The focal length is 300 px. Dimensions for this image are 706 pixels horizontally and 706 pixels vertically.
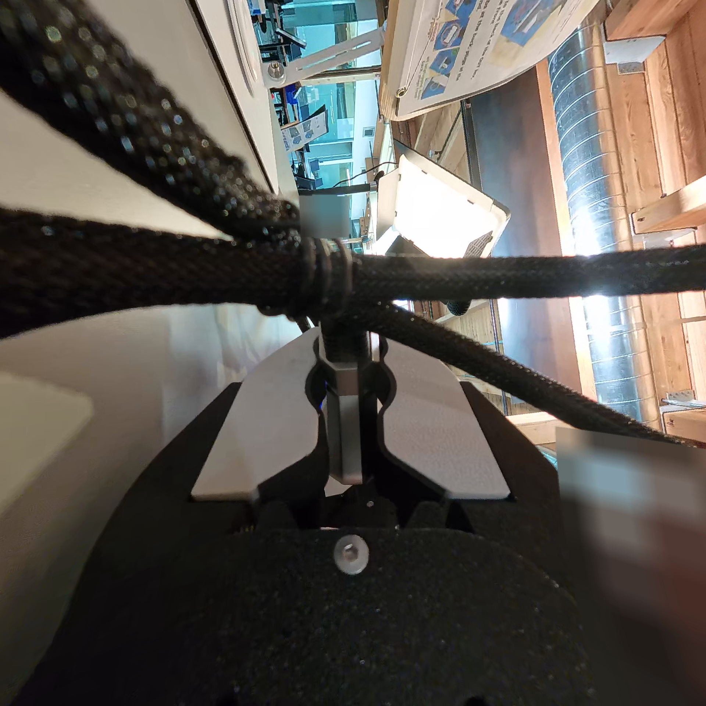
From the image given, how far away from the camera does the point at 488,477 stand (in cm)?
6.6

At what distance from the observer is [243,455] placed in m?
0.071

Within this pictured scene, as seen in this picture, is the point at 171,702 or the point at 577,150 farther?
the point at 577,150

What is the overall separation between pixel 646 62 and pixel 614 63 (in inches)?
8.29

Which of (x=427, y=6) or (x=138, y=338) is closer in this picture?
(x=138, y=338)

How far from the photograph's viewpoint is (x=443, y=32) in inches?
12.25

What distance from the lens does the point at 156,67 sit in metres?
0.117

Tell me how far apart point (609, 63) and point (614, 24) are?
236 millimetres

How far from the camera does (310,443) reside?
0.242 feet

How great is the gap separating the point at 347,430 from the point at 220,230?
0.075 m

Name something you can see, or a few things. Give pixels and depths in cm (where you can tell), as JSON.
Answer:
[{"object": "ribbed metal duct", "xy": [596, 229], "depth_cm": 164.8}, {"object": "slim grey metal block", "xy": [345, 416], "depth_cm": 10.4}, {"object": "bright lit panel", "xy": [439, 214], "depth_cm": 65.7}, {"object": "black braided cable", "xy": [535, 273]}]

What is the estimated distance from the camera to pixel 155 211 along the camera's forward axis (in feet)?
0.343

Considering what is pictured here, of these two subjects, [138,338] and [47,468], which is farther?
[138,338]

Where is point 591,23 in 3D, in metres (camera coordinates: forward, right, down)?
(1.654, 1.330, -1.839)

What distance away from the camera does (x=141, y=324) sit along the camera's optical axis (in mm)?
90

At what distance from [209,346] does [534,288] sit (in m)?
0.127

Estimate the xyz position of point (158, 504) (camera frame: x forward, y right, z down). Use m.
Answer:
(0.061, -0.040, 0.031)

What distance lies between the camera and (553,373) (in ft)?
7.235
